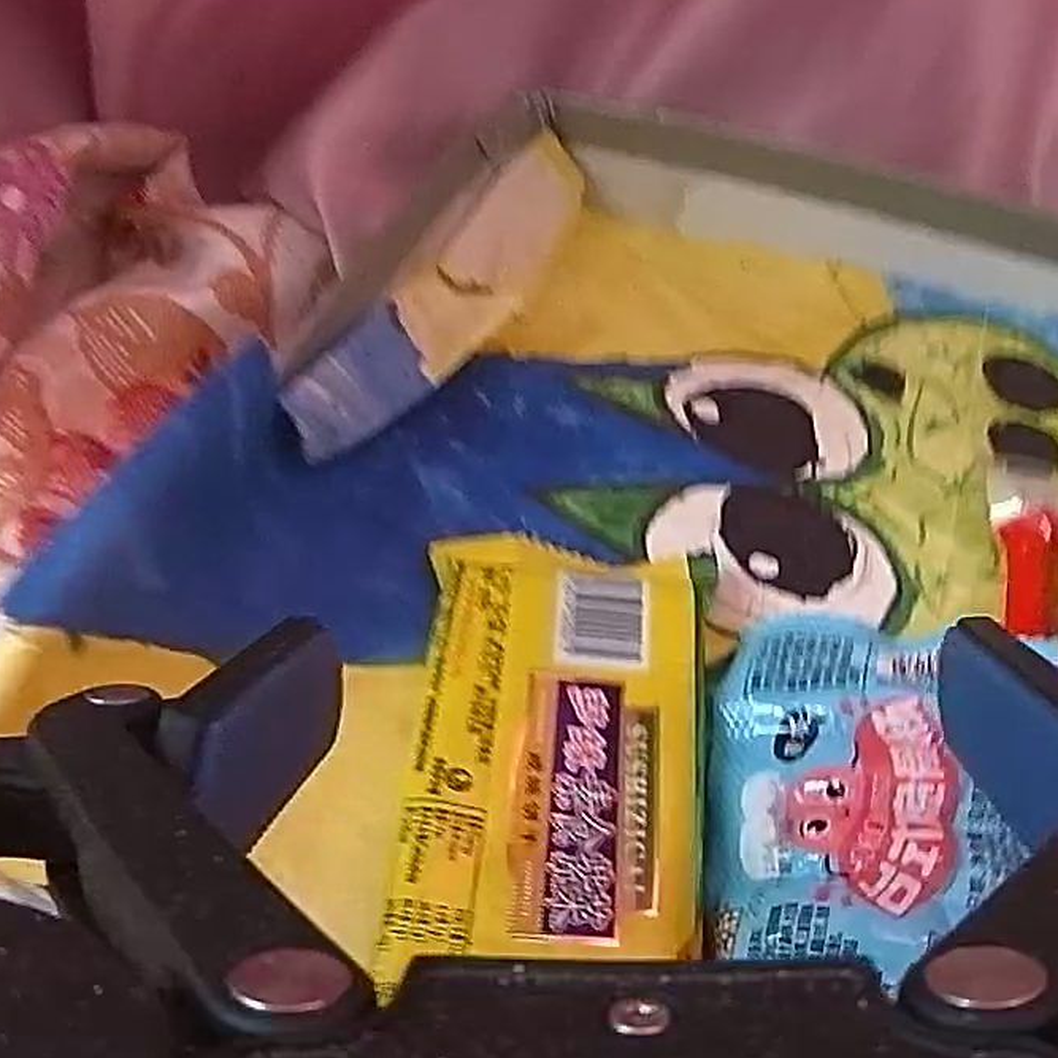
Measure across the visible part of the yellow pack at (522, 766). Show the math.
Real size ≈ 4.9 cm
Edge pixels: (410, 766), (697, 768)
Size in the image = sqrt((697 - 410)^2 + (768 - 766)^2) = 287 px
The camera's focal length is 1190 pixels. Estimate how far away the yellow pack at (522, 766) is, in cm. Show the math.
Distance = focal length * real size / size in the image = 1190 * 4.9 / 287 = 20.3 cm
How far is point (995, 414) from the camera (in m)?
0.29
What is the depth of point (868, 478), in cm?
27.1
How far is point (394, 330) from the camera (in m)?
0.26
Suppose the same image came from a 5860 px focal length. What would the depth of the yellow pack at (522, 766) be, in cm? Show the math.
Distance = focal length * real size / size in the image = 5860 * 4.9 / 287 = 100.0 cm
